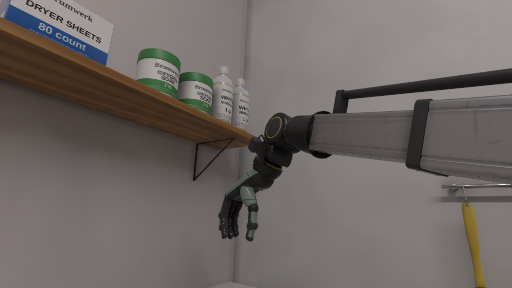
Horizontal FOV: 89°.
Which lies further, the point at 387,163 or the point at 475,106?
the point at 387,163

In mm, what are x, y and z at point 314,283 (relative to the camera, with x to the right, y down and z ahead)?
(208, 495, 934)

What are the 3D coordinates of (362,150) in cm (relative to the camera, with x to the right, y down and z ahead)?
(14.4, 0.9, 35.5)

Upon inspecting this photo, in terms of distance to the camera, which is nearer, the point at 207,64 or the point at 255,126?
the point at 207,64

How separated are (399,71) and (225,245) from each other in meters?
0.96

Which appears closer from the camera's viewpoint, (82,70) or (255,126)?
(82,70)

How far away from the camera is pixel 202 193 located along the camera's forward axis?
103.9cm

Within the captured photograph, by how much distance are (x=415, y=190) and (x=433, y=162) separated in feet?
2.15

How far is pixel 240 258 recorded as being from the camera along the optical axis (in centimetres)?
112.7

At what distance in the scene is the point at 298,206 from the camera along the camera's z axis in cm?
103.7

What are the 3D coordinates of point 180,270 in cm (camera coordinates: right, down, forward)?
(-26.1, 43.7, 91.0)

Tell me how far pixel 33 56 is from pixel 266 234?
923 mm

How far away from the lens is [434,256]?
767 mm

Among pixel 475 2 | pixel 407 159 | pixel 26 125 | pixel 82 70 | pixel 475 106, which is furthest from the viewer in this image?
pixel 475 2

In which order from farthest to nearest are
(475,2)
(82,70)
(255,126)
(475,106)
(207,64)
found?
(255,126) → (207,64) → (475,2) → (82,70) → (475,106)

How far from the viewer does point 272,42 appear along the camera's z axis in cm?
132.4

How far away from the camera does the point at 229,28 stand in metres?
1.33

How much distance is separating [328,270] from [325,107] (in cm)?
61.1

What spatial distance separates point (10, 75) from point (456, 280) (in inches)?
47.66

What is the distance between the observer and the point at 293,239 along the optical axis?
1.02m

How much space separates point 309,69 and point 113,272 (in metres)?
1.03

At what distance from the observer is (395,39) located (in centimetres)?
98.2

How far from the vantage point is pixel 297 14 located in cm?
127.6
